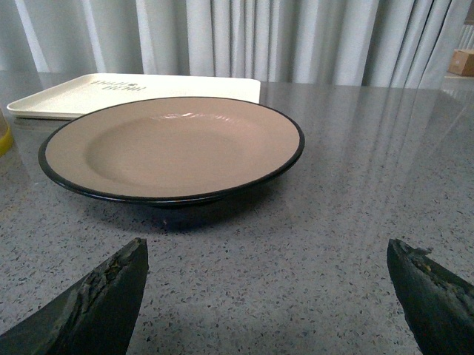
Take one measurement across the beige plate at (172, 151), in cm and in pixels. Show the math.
True span ~ 20.1 cm
Edge pixels: (40, 151), (301, 151)
Apparent span = 301 - 40 = 261 px
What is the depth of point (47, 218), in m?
0.233
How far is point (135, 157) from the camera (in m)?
0.287
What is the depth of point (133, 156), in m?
0.289
